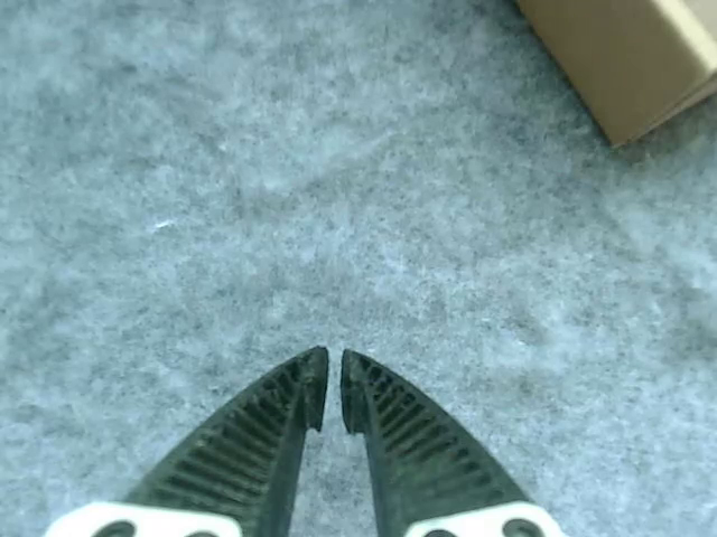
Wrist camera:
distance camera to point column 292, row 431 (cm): 9.6
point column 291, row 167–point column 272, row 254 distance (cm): 2.6
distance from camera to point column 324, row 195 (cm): 14.2
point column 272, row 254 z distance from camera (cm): 13.9
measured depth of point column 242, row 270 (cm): 13.8
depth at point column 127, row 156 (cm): 14.2
